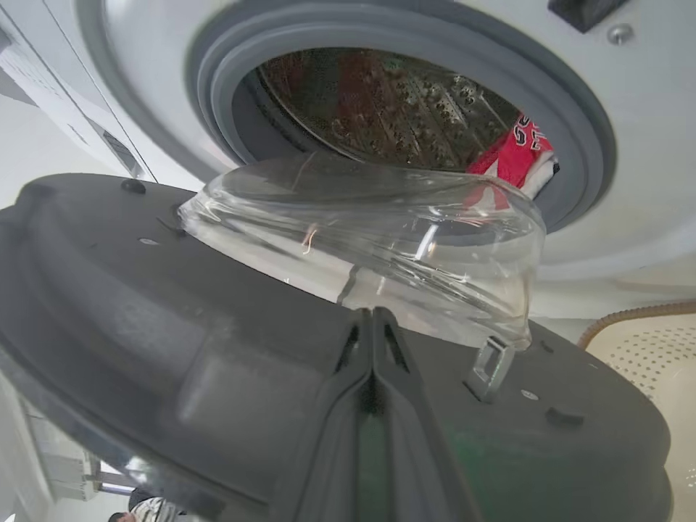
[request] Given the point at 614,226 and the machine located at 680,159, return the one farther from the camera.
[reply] The point at 614,226
